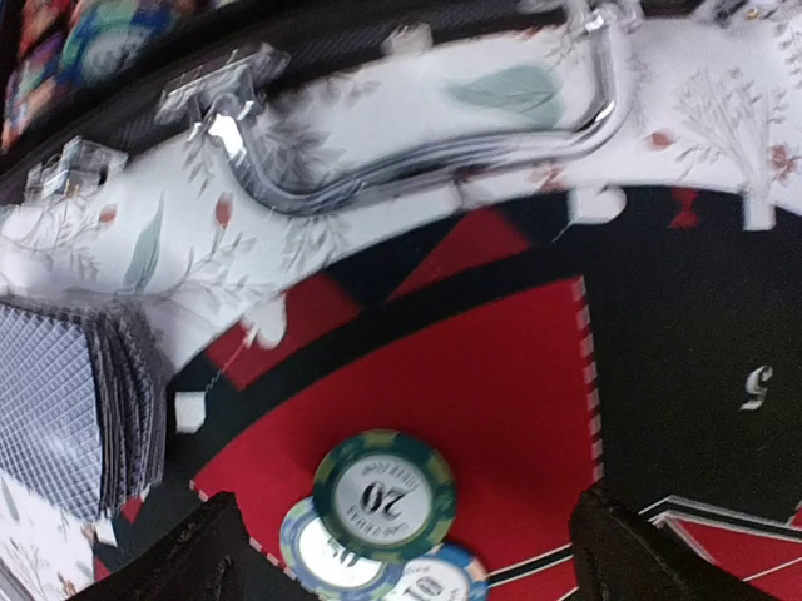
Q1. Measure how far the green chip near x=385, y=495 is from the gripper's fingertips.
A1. about 16 millimetres

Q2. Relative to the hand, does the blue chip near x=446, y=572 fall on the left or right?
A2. right

